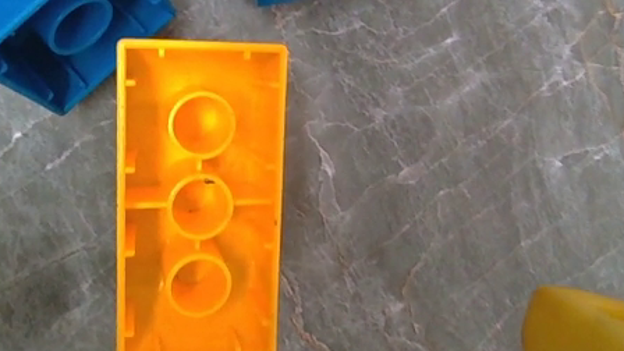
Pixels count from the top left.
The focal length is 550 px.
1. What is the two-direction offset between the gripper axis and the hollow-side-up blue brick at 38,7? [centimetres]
3.3 centimetres left / 5.0 centimetres up
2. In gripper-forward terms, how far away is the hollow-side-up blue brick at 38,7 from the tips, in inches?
0.5 inches
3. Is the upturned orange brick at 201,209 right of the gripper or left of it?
left
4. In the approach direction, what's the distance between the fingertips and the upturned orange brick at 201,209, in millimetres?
20 millimetres
